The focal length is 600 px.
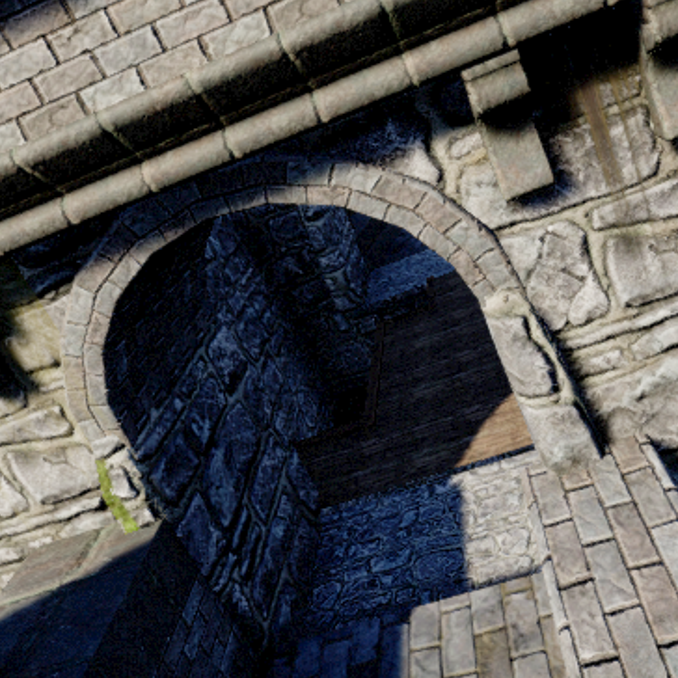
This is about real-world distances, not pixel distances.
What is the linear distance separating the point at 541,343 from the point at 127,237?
279 cm

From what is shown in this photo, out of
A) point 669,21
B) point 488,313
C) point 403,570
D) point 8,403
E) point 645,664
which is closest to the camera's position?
point 669,21

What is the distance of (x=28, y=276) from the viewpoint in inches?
169

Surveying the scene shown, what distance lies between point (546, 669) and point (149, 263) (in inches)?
155

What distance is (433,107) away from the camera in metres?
3.40

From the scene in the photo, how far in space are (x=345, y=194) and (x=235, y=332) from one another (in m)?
7.21

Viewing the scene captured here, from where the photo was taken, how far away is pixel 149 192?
3.48 meters

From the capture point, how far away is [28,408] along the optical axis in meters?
4.81

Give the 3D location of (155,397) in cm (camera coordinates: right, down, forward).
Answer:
(-147, 43, 522)

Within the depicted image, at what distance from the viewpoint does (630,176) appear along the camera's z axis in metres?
3.44

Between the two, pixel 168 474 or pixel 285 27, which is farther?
pixel 168 474

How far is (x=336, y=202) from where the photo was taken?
12.1ft

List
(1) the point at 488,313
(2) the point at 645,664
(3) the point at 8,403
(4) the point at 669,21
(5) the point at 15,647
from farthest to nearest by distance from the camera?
(3) the point at 8,403 > (5) the point at 15,647 > (1) the point at 488,313 > (2) the point at 645,664 > (4) the point at 669,21

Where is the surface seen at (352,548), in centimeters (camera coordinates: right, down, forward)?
(20, 223, 698)

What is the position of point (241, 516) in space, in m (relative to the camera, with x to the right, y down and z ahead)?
(-0.85, 1.57, 5.92)

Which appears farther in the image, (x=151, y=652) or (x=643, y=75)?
(x=151, y=652)

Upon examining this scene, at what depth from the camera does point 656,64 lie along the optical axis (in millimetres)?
3007

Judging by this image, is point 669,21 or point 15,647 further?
point 15,647

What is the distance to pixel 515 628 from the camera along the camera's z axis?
187 inches

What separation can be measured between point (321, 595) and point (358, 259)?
27.5ft

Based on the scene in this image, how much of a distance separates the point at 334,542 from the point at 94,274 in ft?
14.4

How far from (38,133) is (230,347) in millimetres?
3600

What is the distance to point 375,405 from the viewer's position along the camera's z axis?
9.13 m
